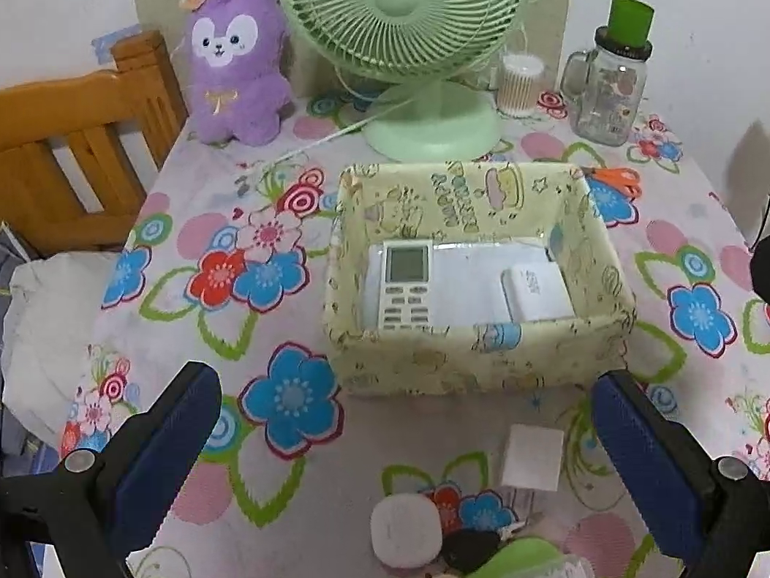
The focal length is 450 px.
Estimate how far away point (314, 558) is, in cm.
24.3
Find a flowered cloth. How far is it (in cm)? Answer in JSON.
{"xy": [260, 573], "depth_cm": 23.3}
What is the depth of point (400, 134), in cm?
51.9
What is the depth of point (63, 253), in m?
0.51
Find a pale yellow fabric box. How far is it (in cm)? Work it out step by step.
Location: (427, 200)
Opposite edges: (475, 162), (481, 390)
Span in pixels = sqrt((481 - 475)**2 + (390 - 162)**2) = 228 px
Physical span ~ 17.6 cm
Distance from the camera = focal length * physical span / span in pixels = 450 * 17.6 / 228 = 34.7 cm
